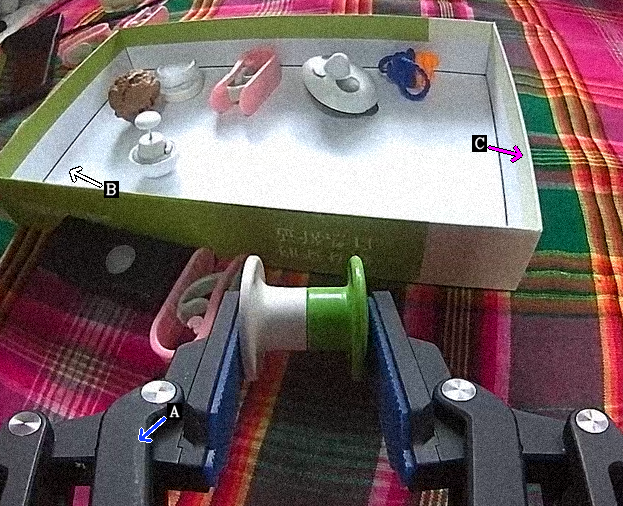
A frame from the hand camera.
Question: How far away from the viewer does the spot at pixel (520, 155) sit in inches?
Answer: around 6.2 inches

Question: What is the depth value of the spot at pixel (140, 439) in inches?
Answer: around 2.7 inches

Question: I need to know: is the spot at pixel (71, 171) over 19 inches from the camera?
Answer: no

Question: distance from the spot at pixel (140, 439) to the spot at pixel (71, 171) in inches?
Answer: around 7.9 inches

